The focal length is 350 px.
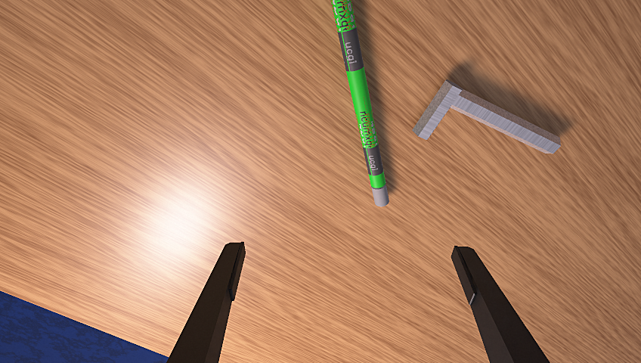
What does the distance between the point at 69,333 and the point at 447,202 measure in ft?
6.605

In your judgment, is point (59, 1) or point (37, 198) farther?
point (37, 198)

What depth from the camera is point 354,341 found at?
28.5 centimetres

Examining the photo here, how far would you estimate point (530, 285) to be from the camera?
245 millimetres

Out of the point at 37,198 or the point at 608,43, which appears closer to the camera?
the point at 608,43

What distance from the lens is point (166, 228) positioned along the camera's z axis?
8.58 inches

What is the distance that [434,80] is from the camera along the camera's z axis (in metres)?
0.165

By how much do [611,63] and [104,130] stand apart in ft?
0.801

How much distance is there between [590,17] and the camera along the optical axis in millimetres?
150

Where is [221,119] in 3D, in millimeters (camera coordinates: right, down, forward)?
(-49, -31, 177)

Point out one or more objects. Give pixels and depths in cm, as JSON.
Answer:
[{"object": "hex key", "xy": [484, 116], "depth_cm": 16.6}, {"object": "pen", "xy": [360, 97], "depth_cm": 16.1}]

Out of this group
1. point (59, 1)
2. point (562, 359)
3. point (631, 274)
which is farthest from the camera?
point (562, 359)

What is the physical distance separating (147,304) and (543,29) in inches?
11.52

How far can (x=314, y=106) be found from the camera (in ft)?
0.567

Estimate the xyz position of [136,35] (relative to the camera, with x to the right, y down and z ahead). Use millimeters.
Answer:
(-81, -64, 155)

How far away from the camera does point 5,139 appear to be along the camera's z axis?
184 millimetres

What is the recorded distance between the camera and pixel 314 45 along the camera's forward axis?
15.7 centimetres

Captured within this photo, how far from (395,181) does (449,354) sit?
18.5 centimetres
